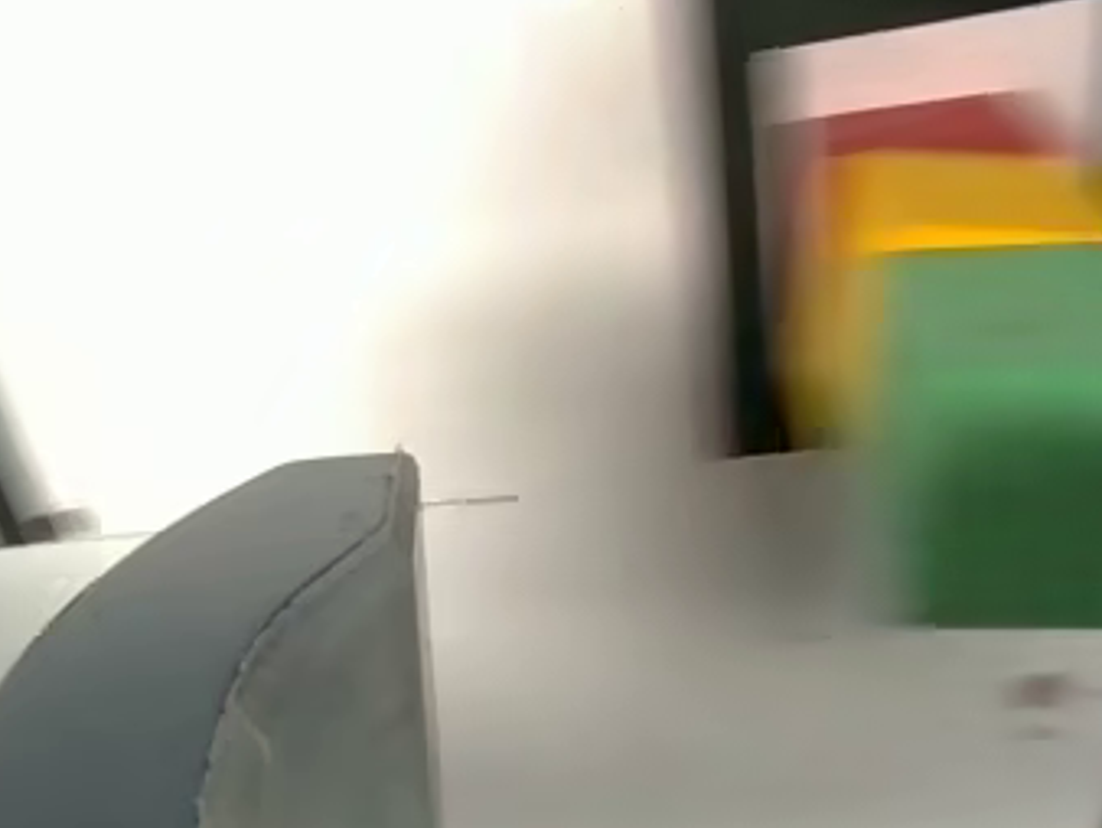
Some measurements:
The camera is 27 centimeters above the table.
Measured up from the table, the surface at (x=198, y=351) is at 0 centimeters.
